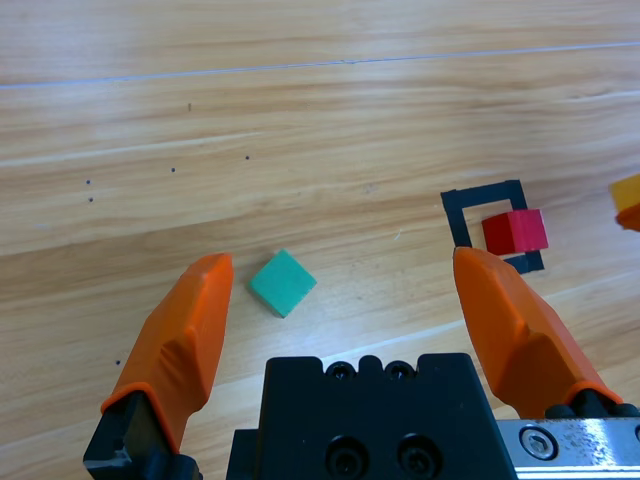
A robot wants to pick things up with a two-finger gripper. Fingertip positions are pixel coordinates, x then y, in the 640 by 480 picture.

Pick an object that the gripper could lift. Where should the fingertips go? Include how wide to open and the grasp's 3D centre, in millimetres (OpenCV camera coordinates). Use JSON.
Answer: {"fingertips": [[252, 259], [303, 310]], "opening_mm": 62, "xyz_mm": [-36, 37, 342]}

